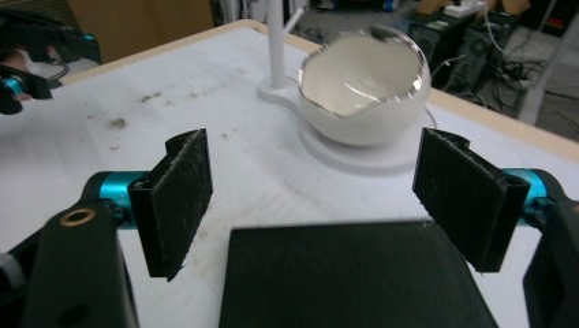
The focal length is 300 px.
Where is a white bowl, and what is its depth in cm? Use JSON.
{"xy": [365, 78], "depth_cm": 35.7}
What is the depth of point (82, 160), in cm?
35.4
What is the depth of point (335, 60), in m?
0.347
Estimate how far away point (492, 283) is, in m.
0.230
